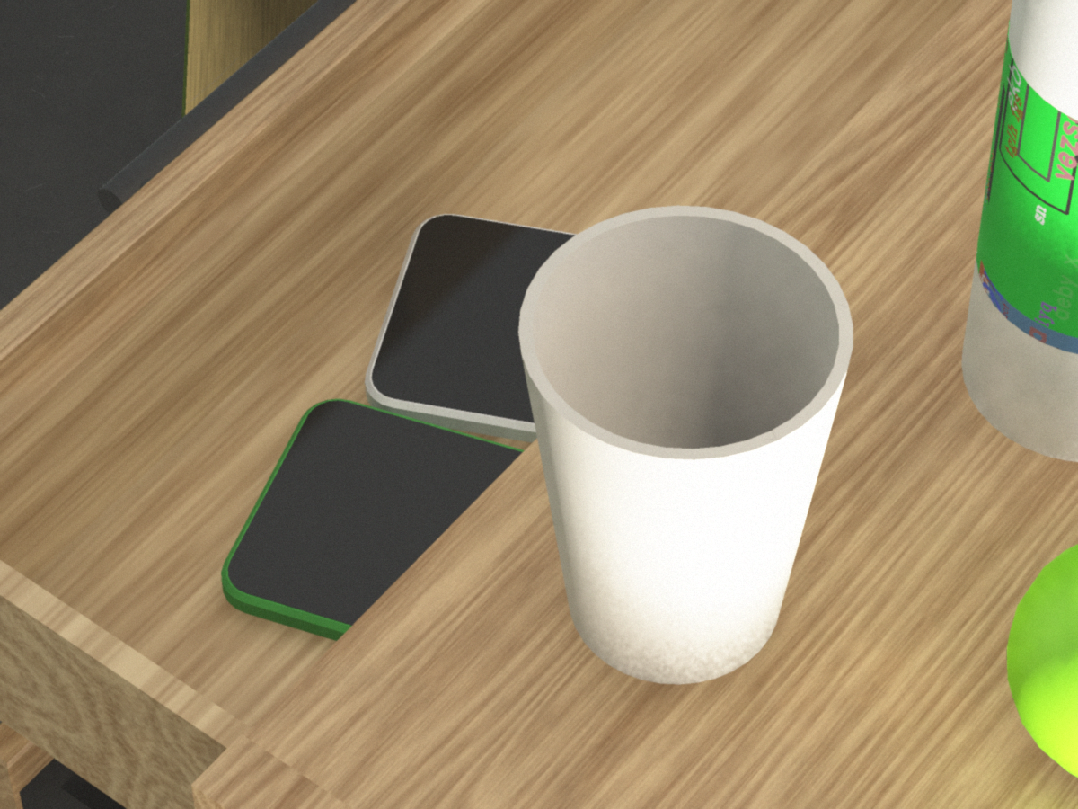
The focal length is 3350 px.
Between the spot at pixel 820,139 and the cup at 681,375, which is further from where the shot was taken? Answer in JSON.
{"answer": "spot at pixel 820,139"}

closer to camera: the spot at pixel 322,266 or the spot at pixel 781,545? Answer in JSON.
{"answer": "spot at pixel 781,545"}

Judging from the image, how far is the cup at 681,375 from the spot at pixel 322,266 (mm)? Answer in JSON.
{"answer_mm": 222}

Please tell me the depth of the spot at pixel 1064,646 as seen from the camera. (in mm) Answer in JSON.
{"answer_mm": 732}

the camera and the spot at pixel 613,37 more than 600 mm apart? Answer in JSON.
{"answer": true}

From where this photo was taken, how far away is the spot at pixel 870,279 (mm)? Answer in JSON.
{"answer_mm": 862}

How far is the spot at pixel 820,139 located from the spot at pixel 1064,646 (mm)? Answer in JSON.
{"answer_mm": 328}

